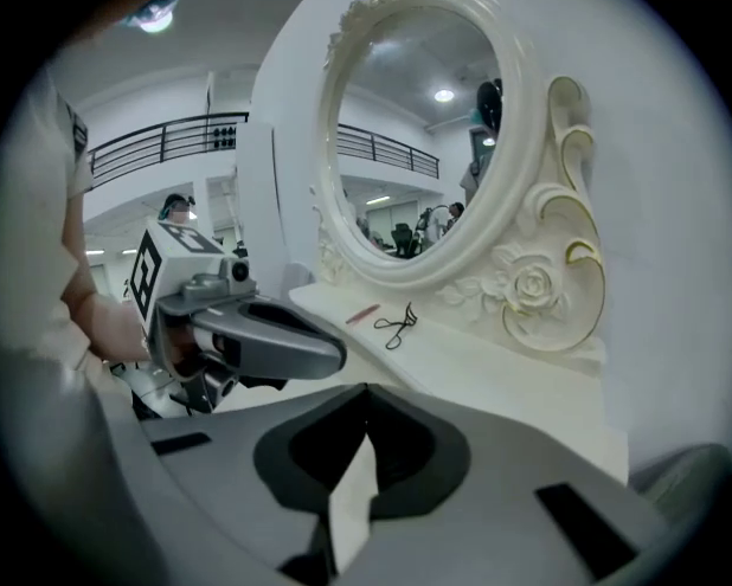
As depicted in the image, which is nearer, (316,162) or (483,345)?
(483,345)

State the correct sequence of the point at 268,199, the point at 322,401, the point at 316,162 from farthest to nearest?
the point at 268,199 > the point at 316,162 > the point at 322,401

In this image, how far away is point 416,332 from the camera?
0.276m

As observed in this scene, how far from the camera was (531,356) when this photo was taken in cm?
16.9

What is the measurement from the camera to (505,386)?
0.149 meters

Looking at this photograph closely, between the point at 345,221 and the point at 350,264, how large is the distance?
0.409ft

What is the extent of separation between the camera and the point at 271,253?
3.700 feet

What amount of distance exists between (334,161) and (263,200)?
85.4cm

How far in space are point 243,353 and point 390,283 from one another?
0.923 feet

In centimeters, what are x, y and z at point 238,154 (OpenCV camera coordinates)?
(-82.6, -89.6, 84.5)

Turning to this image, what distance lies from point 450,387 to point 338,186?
1.752 feet

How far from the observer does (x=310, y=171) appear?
0.486 meters

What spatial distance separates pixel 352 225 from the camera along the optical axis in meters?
0.464

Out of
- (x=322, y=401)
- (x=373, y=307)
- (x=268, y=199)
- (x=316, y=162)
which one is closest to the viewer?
(x=322, y=401)

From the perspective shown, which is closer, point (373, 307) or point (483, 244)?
point (483, 244)

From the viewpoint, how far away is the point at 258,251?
1079 mm

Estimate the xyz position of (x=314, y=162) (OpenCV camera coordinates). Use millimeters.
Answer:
(-156, -389, 457)

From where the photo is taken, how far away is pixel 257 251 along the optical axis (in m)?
1.075

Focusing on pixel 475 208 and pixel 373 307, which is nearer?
pixel 475 208

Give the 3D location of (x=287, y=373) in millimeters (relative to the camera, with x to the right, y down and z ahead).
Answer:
(-49, 50, 101)

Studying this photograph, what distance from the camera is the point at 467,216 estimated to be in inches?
7.53

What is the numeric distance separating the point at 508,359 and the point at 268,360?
0.853ft

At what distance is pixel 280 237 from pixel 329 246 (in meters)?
0.829
